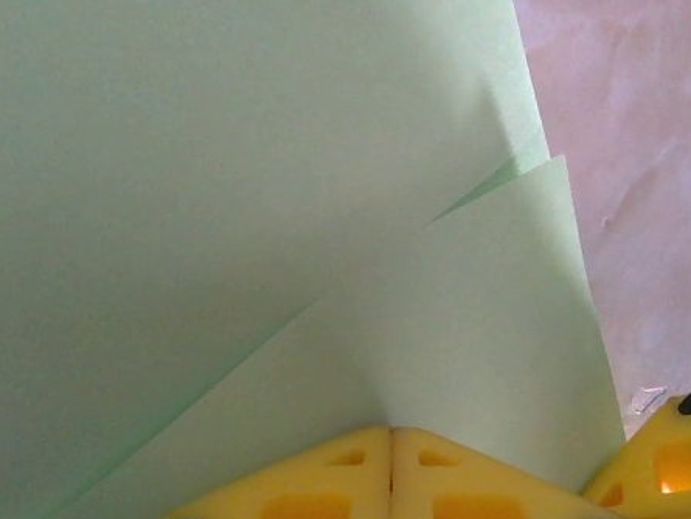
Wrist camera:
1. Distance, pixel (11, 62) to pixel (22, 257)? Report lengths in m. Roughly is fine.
0.02
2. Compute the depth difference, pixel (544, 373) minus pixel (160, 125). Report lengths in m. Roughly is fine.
0.04
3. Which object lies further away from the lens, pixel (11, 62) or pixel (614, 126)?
pixel (614, 126)
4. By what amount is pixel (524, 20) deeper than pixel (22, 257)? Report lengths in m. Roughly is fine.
0.03
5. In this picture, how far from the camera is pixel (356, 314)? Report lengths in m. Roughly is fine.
0.09
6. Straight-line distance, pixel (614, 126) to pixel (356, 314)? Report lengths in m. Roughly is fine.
0.07
